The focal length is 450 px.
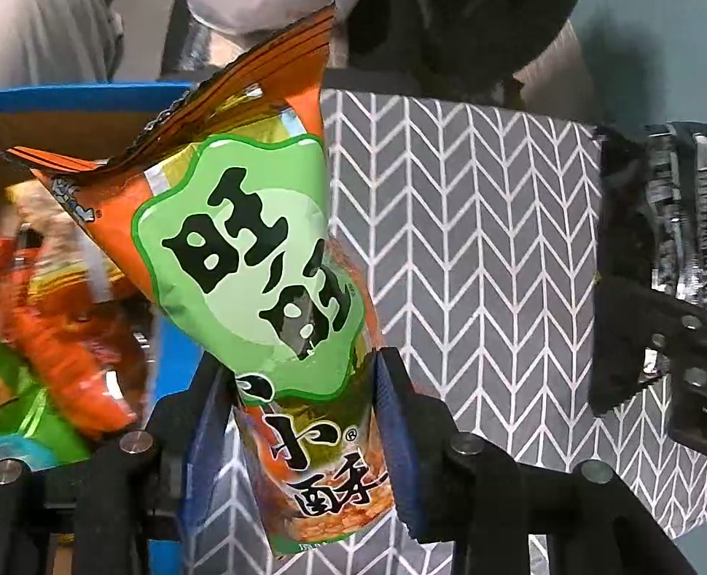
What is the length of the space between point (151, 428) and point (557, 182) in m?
0.353

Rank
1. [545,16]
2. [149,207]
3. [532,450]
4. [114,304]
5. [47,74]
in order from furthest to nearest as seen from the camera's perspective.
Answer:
[47,74] > [545,16] > [532,450] > [114,304] > [149,207]

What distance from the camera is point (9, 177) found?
0.276 meters

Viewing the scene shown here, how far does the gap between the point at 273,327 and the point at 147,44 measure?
134.4cm

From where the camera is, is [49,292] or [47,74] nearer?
[49,292]

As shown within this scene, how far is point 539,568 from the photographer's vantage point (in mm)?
274

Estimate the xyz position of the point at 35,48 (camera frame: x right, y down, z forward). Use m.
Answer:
(-0.670, -0.499, 0.669)

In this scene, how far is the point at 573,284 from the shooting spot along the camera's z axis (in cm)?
32.3

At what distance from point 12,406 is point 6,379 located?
16 mm

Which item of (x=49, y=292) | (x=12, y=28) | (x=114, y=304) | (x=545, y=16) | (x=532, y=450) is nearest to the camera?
(x=49, y=292)

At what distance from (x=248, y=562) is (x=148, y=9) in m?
1.452

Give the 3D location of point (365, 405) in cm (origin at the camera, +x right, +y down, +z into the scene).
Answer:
(0.3, 2.9, 10.7)

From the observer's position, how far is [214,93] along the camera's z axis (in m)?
0.074

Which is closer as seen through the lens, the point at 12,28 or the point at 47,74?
the point at 12,28

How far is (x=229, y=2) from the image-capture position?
471mm

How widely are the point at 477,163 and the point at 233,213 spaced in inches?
11.51

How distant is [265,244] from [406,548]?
0.274m

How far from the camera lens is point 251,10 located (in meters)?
0.475

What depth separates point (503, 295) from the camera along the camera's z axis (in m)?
0.314

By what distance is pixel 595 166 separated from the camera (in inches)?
13.71

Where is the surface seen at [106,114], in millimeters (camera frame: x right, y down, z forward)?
(-142, -99, 215)

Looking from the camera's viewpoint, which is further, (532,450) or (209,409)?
(532,450)

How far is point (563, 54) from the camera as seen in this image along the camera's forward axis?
80.7 cm
